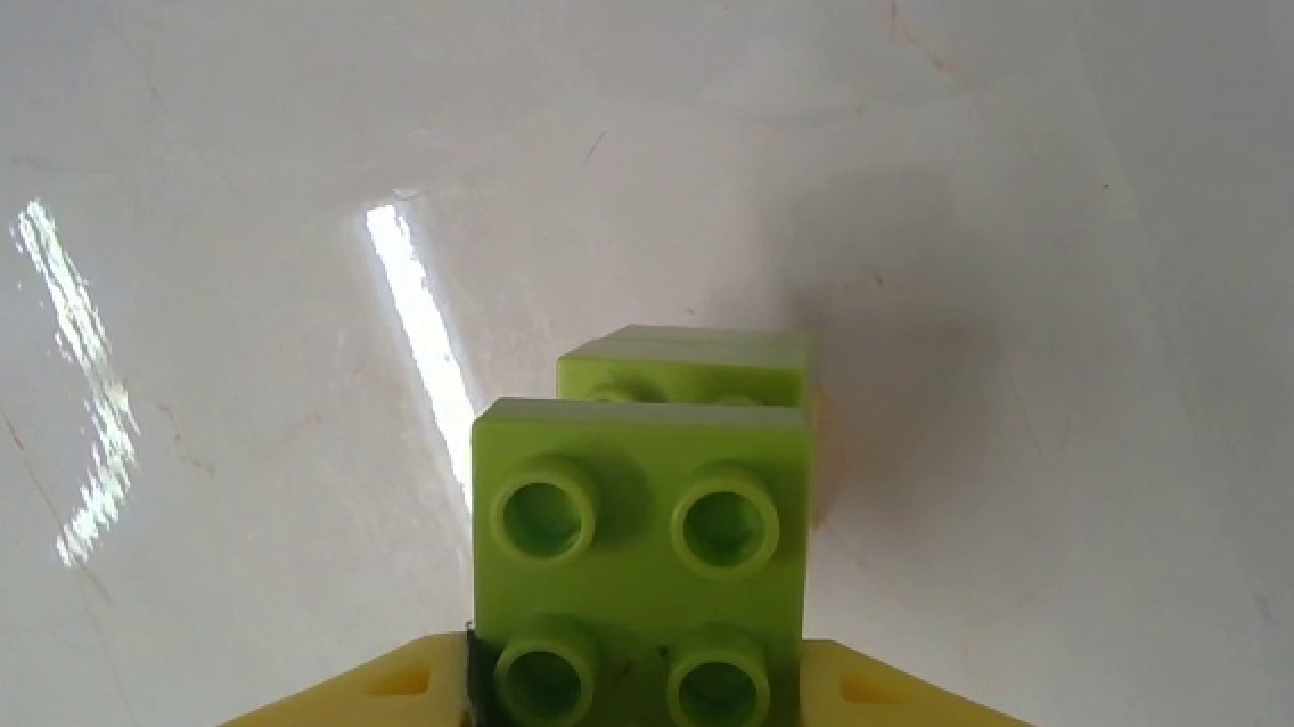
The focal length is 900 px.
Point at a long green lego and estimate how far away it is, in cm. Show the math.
Location: (636, 527)
Edges: (479, 644), (798, 644)
Size in pixels = 798 - 479 = 319 px
Real size: about 3.0 cm
Depth = focal length * real size / size in pixels = 900 * 3.0 / 319 = 8.5 cm
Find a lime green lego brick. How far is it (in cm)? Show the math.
Location: (641, 361)
Edges: (559, 361), (812, 369)
Size in pixels = sqrt((812 - 559)^2 + (369 - 361)^2) = 253 px
Real size: about 3.4 cm
Depth = focal length * real size / size in pixels = 900 * 3.4 / 253 = 12.1 cm
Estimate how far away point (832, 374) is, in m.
0.183
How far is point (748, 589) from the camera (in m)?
0.083
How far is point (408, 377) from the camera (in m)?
0.208
